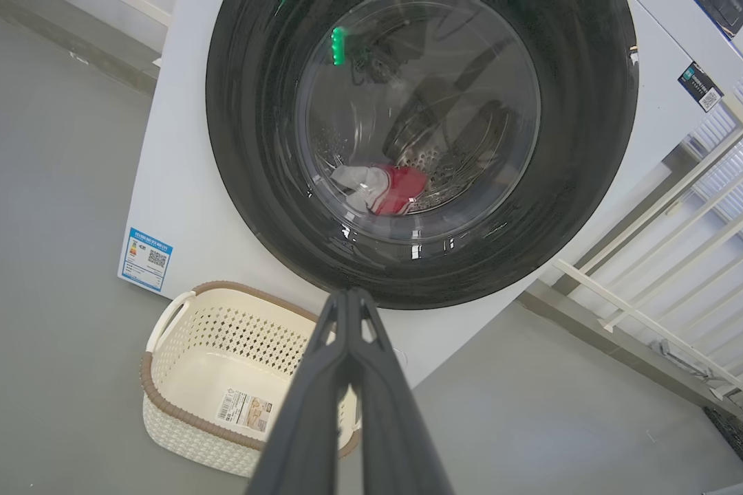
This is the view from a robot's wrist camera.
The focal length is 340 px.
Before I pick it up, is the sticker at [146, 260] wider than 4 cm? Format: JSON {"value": true}
